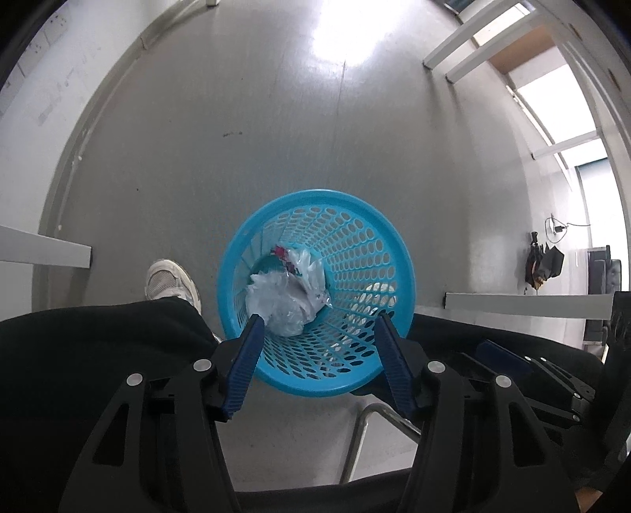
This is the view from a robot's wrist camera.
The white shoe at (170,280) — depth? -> 38.7 centimeters
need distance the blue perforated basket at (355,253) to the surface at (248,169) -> 31.4 centimeters
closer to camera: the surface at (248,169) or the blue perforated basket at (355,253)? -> the blue perforated basket at (355,253)
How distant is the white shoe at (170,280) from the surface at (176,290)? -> 2.4 centimeters
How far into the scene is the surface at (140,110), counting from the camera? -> 41.7 centimeters
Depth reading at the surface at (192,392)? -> 6.4 centimeters
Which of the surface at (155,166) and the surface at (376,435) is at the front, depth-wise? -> the surface at (155,166)
